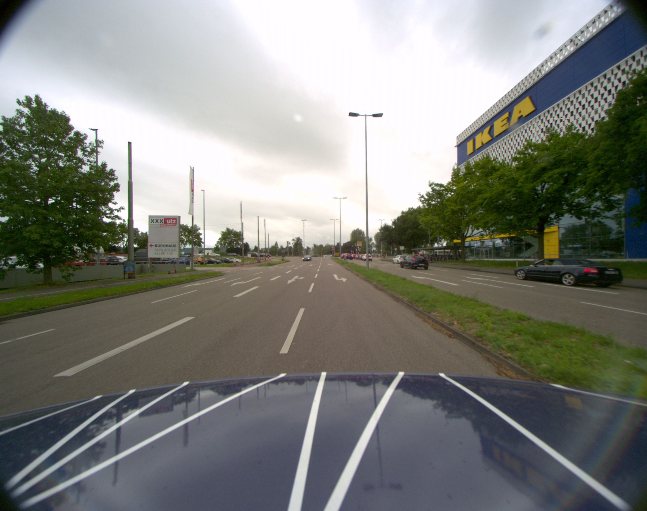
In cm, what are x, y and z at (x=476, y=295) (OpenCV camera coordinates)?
(578, 151, 858)

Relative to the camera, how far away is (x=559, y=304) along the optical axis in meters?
7.26

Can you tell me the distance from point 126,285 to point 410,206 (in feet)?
249

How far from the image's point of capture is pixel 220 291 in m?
11.8

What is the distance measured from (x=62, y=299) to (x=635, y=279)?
22.7 meters

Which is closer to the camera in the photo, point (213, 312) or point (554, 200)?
point (213, 312)

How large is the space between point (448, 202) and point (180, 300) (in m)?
35.8

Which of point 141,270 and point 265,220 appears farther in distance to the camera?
point 265,220

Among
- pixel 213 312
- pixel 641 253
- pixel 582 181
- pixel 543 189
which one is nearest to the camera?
pixel 213 312

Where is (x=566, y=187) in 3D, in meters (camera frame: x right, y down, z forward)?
(19.07, -5.35, 17.93)

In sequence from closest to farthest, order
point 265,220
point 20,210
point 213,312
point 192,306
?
point 213,312
point 192,306
point 20,210
point 265,220

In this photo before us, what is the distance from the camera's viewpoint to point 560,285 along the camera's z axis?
12243mm

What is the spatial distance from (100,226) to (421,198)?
36.6 metres

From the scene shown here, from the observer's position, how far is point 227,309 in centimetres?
744

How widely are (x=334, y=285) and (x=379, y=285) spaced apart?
2.82m

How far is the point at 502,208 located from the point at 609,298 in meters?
15.1

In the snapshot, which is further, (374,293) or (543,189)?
(543,189)

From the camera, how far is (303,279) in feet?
52.5

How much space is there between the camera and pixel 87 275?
66.5 ft

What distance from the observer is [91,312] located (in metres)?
8.09

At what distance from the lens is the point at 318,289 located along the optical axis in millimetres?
11158

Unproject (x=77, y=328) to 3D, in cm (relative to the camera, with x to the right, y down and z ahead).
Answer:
(-639, 191, 598)

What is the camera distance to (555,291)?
10.2 meters
